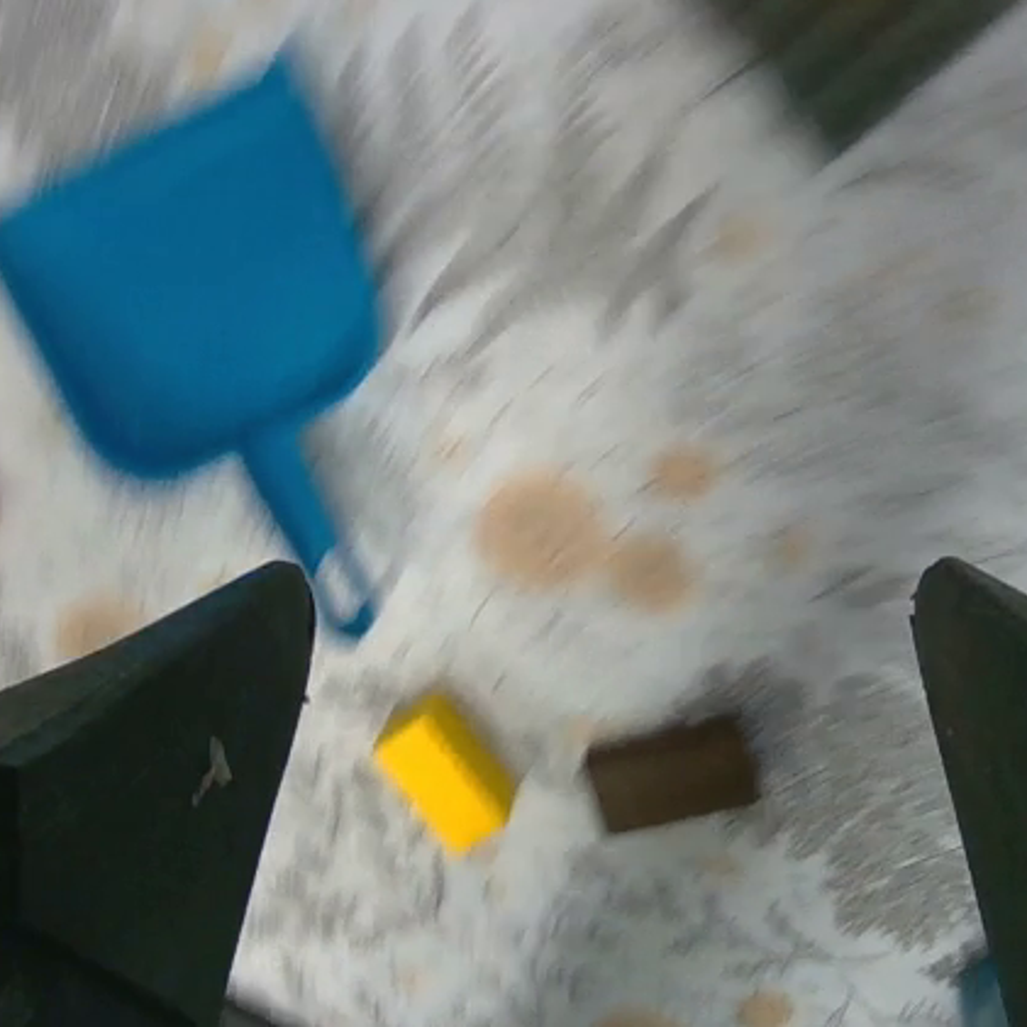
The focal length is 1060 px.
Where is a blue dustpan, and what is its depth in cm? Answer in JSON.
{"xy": [179, 259], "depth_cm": 35.9}
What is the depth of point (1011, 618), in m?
0.117
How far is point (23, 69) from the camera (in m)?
0.349
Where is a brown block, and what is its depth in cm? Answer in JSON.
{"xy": [669, 776], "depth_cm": 37.8}
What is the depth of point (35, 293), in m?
0.364
